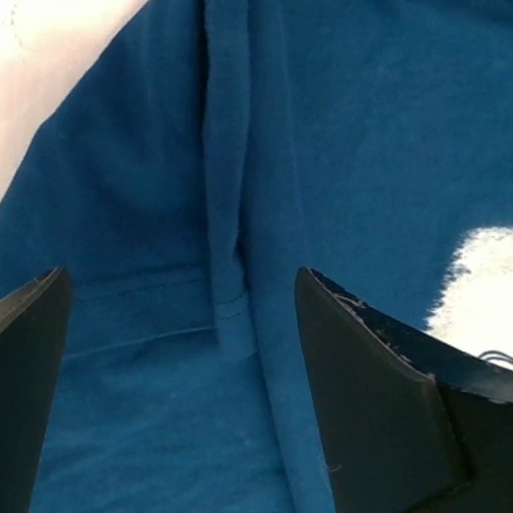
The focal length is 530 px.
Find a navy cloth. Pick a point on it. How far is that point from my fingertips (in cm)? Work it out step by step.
Where the fingertips would meet: at (181, 280), depth ≈ 14.9 cm
Navy cloth: at (368, 73), depth ≈ 17.5 cm
Ahead = object depth - fingertip depth = 17.5 - 14.9 = 2.6 cm
Right of the fingertips ≈ 6.1 cm
Down from the fingertips ≈ -6.5 cm
Distance = √(ahead² + right² + down²) = √(2.6² + 6.1² + (-6.5)²) = 9.3 cm
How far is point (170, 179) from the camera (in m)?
0.176
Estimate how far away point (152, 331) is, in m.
0.185
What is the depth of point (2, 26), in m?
0.177
